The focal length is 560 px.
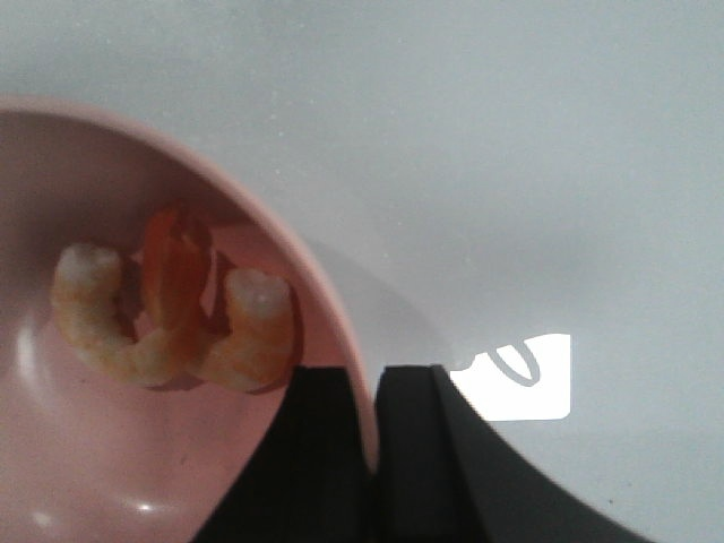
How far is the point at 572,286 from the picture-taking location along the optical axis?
0.163 meters

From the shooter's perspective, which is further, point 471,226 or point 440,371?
point 471,226

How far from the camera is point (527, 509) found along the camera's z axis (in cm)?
6.9

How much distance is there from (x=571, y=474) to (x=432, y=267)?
76 mm

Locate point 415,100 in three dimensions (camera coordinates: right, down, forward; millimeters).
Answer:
(16, -45, 158)

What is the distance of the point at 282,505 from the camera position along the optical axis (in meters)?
0.073

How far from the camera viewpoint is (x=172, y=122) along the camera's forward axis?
6.38 inches

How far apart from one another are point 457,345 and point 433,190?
47 millimetres

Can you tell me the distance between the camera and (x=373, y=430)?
0.092 meters

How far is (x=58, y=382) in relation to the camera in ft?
0.553

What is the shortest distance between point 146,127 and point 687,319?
0.542ft

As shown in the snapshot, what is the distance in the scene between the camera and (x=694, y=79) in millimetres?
153

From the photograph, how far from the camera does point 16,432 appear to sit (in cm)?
16.2

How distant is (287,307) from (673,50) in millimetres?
126

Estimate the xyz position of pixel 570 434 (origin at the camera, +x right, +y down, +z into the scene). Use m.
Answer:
(0.064, 0.053, 0.169)

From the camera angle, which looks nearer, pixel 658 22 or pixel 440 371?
pixel 440 371

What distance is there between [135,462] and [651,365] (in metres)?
0.155

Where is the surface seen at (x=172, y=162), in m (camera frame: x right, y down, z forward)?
(-0.049, -0.025, 0.147)

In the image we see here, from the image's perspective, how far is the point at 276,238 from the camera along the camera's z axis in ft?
0.530

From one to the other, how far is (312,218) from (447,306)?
4.8 cm

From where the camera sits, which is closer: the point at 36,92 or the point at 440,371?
the point at 440,371
